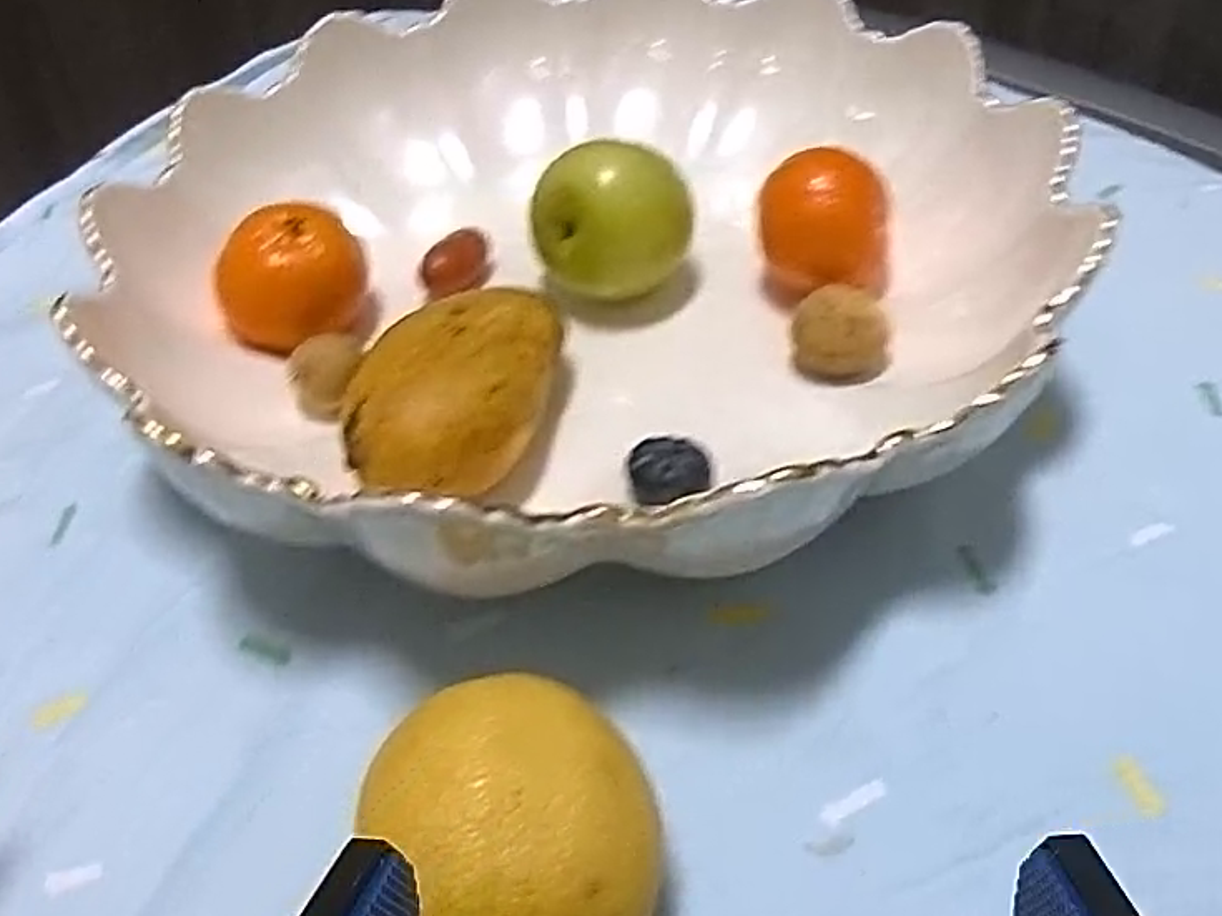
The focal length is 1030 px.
If you set aside whichever of the large yellow citrus seen at (512, 838) and the green apple seen at (611, 220) is farther from the camera, is the green apple seen at (611, 220) what remains?
no

Calling sorted(objects, key=lambda o: o.y) on pixel coordinates with y pointing down, which is first, the green apple seen at (611, 220) or the yellow pear seen at (453, 391)?
the green apple

Would the yellow pear seen at (453, 391) take up more of the picture if it were relocated to the large yellow citrus seen at (512, 838)'s position?
yes

